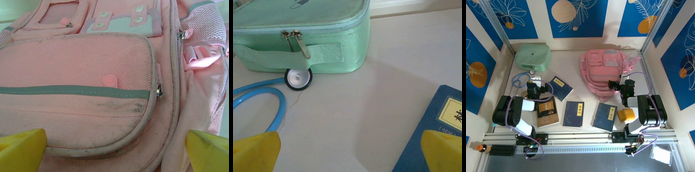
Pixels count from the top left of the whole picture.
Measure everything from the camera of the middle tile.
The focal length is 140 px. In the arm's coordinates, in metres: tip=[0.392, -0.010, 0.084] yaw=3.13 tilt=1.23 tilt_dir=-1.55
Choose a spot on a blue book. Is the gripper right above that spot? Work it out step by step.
Blue book: at (417, 146)
Going straight down, the gripper lands at: (356, 168)
Error right in the picture: about 0.063 m
Error up in the picture: about 0.015 m
Picture right, in the arm's axes = (cos(yaw), sin(yaw)) = (cos(3.13), sin(3.13)) = (-1.000, 0.012)
Picture up, in the arm's axes = (-sin(yaw), cos(yaw)) = (-0.012, -1.000)
Move = error right * picture right + error up * picture up = 0.063 * (-1.000, 0.012) + 0.015 * (-0.012, -1.000) = (-0.063, -0.014) m
New position = tip + move = (0.392, -0.010) + (-0.063, -0.014) = (0.329, -0.024) m
Distance to move = sqrt((-0.063)^2 + (-0.014)^2) = 0.065 m
Lined up (within 0.02 m)? 0.065 >= 0.02, so no
